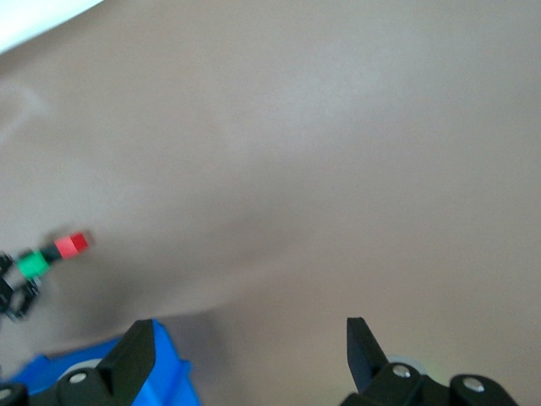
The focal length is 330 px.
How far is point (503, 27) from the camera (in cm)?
55.1
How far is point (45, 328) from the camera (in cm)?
72.4
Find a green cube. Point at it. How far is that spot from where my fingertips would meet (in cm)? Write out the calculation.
Where the fingertips would meet: at (251, 323), depth ~ 16.4 cm
Green cube: at (32, 266), depth ~ 60.6 cm
Forward = object depth - fingertip depth = 60.6 - 16.4 = 44.2 cm
Right of the fingertips ~ -43.8 cm
Down from the fingertips ~ 5.6 cm
Straight-line distance = sqrt(forward**2 + right**2 + down**2) = sqrt(44.2**2 + (-43.8)**2 + 5.6**2) = 62.5 cm
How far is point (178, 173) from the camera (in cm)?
63.3
